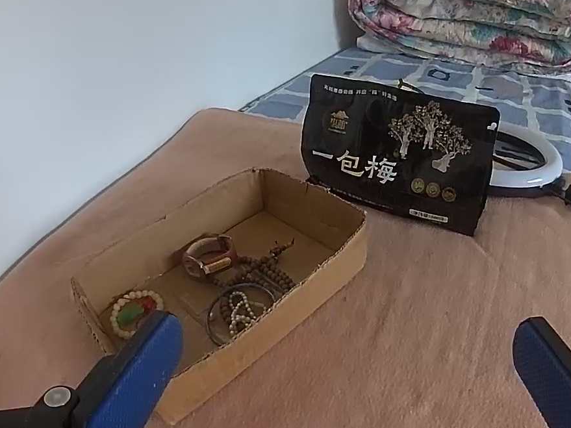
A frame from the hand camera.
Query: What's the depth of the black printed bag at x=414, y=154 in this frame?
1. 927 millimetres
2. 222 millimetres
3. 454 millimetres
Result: 3
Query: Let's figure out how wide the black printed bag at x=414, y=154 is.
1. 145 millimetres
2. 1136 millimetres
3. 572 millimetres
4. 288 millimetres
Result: 1
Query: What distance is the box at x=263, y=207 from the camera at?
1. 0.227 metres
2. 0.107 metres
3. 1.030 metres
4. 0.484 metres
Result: 4
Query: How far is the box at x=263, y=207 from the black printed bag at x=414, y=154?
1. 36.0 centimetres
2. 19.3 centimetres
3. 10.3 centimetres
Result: 2
